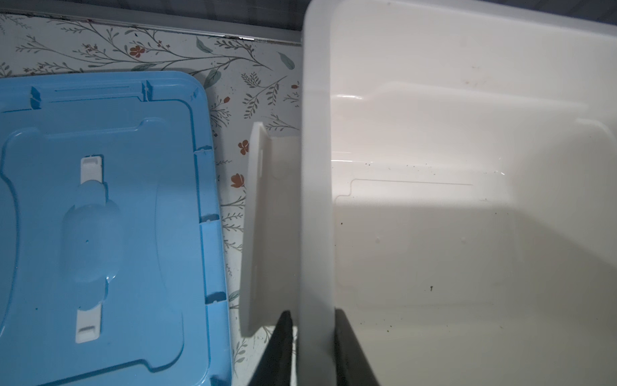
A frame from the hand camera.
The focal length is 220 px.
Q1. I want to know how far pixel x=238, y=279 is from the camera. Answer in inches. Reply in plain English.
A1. In this image, the depth of pixel x=238, y=279 is roughly 9.3 in.

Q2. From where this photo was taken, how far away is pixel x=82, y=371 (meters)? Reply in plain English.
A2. Pixel x=82, y=371 has a depth from the camera of 0.199 m.

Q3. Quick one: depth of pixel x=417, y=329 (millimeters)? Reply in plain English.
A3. Looking through the camera, pixel x=417, y=329 is about 231 mm away.

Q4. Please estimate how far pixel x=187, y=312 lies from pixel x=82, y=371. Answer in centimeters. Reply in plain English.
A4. The straight-line distance between pixel x=187, y=312 and pixel x=82, y=371 is 9.2 cm.

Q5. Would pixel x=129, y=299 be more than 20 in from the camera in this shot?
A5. No.

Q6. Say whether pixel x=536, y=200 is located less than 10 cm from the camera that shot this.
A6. No.

